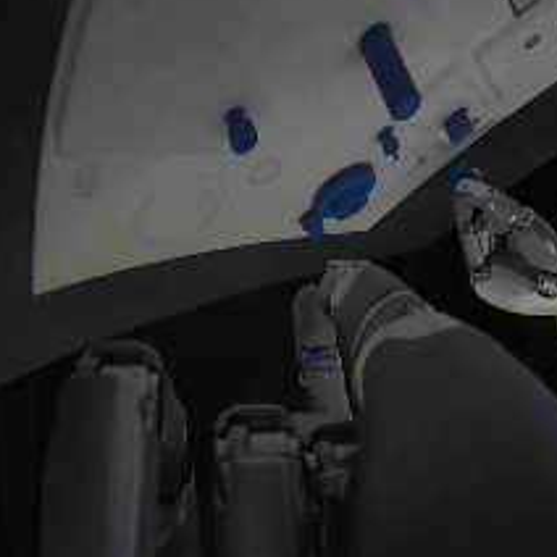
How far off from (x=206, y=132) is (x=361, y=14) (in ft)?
0.272

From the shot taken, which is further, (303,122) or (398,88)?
(303,122)

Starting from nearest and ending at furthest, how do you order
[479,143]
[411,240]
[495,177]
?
[479,143] < [495,177] < [411,240]

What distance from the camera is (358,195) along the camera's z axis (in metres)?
0.329

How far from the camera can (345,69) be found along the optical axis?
176 mm

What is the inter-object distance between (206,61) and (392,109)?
0.083 metres

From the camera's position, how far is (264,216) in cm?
31.7

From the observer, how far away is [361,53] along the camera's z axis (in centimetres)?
16.9

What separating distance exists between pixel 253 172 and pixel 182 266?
105 millimetres

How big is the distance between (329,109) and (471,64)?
122 mm

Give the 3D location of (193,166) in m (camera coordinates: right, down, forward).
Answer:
(-0.052, -0.053, 0.213)

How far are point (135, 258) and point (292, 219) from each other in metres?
0.151

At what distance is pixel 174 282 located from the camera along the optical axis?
338 mm

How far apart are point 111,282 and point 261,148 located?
0.463 feet

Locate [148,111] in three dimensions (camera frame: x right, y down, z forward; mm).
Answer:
(-56, -56, 145)

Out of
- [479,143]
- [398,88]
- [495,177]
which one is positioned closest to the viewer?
[398,88]

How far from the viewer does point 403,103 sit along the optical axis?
151 millimetres

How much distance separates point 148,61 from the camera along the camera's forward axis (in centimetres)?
12.5

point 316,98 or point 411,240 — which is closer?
point 316,98

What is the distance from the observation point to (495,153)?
43.7cm

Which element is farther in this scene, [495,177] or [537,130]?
[495,177]

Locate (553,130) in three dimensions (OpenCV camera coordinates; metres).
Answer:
(0.401, -0.213, 0.428)

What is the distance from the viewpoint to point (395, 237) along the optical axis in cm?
62.8
